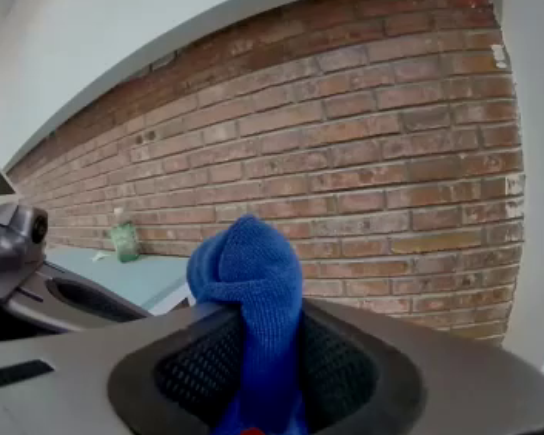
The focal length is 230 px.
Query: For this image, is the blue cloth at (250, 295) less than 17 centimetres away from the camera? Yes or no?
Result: Yes
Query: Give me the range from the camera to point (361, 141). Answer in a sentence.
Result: The camera's distance to point (361, 141) comes out to 52.1 centimetres.
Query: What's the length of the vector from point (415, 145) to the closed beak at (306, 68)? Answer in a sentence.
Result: The camera can't see the closed beak from here.
